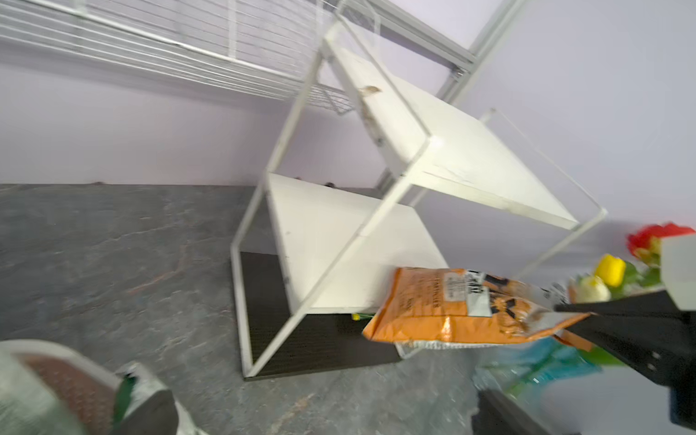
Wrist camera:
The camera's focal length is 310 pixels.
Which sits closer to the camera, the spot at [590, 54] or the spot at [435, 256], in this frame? spot at [435, 256]
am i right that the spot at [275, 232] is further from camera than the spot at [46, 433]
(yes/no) yes
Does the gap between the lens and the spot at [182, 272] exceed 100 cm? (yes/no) no
